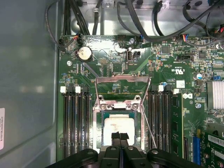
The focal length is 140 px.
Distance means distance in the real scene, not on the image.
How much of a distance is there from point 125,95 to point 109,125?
0.163ft

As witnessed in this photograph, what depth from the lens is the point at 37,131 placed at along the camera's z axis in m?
0.154

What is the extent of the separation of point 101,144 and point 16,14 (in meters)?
0.182

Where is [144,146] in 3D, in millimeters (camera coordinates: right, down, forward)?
(48, 91, 205)

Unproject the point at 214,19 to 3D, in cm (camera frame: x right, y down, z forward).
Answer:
(17.2, -11.1, 22.9)

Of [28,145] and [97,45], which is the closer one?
[28,145]

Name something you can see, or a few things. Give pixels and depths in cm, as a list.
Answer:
- open socket (120, 105): 20.3 cm
- cpu (119, 122): 19.9 cm
- green motherboard (167, 70): 21.4 cm

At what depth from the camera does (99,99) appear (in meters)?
0.207

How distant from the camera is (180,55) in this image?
21.4 cm

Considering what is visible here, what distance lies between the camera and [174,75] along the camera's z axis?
21.3 centimetres

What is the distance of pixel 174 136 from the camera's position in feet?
0.634

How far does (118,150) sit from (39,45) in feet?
0.458

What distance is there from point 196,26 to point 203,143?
7.26 inches

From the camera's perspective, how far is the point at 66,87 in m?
0.208

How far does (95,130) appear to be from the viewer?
0.669 ft

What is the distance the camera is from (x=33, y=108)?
5.78 inches

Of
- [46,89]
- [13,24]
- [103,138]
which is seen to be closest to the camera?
[13,24]

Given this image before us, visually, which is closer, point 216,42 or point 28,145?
point 28,145
